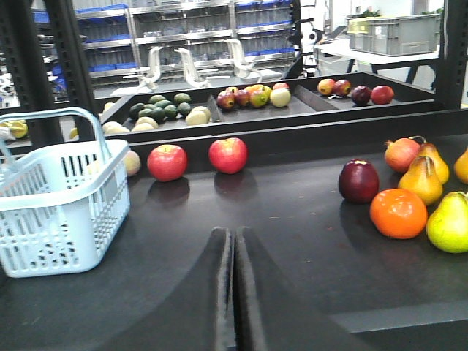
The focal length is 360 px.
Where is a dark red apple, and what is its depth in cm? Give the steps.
Position in the image: (358, 180)
Endpoints: (359, 159), (359, 202)
Span in the image = 202 - 159 = 43 px
Real span ≈ 8.3 cm
Depth = focal length * real span / span in the image = 360 * 8.3 / 43 = 69.5 cm
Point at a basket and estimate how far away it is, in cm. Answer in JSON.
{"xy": [66, 202], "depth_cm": 51.4}
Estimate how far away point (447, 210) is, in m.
0.537
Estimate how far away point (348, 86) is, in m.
1.596
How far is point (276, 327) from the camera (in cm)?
6.5
